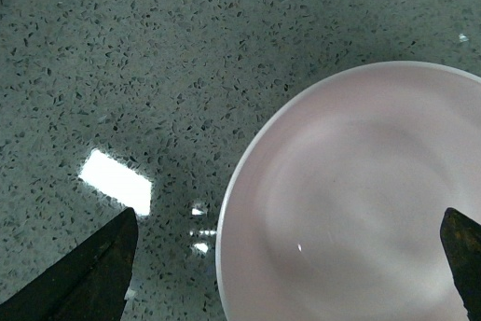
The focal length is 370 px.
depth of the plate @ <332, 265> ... 6.1 inches
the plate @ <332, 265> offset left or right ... 1.0 inches to the right
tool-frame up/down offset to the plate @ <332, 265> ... 2.2 inches down
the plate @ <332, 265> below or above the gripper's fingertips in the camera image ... below
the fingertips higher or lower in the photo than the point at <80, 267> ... higher
